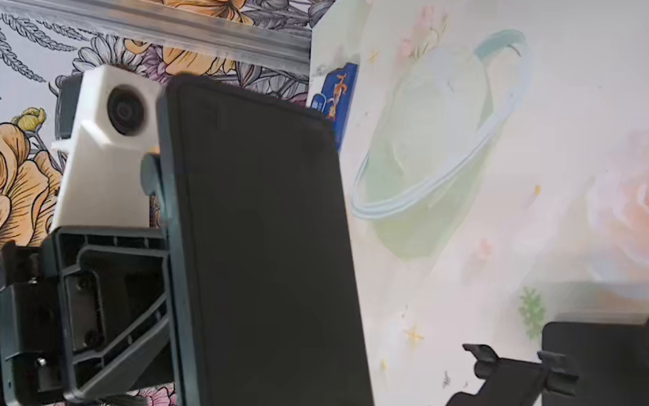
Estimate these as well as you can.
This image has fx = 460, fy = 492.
Q1. distance from the plain dark slab seen at <263, 300> to the spot at pixel <378, 338>?
A1. Around 413 millimeters.

Q2. How far back from the lens is the plain dark slab seen at <263, 300>?
A2. About 132 millimeters from the camera.

Q3. Quick check: how far is the spot at pixel <493, 385> from the spot at pixel <232, 295>?
A3. Somewhere around 206 millimeters.

